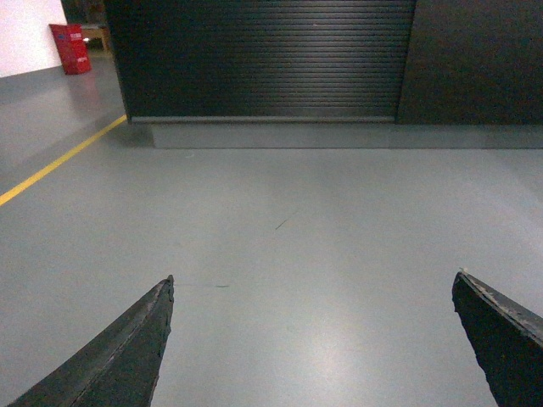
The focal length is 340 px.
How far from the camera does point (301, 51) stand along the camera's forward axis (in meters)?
1.566

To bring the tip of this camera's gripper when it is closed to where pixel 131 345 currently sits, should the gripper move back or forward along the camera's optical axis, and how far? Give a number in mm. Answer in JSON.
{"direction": "back", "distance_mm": 26}

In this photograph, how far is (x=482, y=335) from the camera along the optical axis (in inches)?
3.28

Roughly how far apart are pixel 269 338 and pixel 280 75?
1.273 meters

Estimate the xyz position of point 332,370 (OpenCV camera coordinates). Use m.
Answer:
(0.111, 0.340, 0.719)

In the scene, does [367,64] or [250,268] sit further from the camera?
[367,64]

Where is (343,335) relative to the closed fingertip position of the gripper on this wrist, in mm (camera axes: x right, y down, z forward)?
(137, 266, 680)

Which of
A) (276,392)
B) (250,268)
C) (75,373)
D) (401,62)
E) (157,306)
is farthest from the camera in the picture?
(401,62)

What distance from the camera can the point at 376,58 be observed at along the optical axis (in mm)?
1556

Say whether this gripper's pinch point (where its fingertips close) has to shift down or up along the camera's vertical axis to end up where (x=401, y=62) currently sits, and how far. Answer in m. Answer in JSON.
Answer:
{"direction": "up", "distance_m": 0.693}

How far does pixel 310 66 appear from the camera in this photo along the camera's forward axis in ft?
5.230

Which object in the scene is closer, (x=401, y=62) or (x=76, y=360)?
(x=76, y=360)

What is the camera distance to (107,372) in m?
0.067

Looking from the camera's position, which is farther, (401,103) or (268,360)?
(401,103)

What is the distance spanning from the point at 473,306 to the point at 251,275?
0.864 metres

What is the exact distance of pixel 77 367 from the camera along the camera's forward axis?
0.068 m

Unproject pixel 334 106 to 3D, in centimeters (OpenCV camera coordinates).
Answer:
(27.3, -51.6, 168.7)

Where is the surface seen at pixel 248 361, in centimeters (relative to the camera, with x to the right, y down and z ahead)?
(-6.8, 32.8, 73.3)

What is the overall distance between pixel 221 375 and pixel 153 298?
708 mm

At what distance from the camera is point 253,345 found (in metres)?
0.761

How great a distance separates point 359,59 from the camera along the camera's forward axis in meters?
1.561

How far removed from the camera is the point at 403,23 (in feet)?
4.814

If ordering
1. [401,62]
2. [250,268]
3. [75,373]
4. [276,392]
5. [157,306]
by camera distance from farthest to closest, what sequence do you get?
[401,62] > [250,268] > [276,392] > [157,306] > [75,373]

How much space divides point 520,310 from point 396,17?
168.5cm

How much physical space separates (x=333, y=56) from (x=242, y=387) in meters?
1.423

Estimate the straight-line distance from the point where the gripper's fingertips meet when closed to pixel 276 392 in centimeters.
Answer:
66.7

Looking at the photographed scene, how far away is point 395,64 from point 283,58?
0.514m
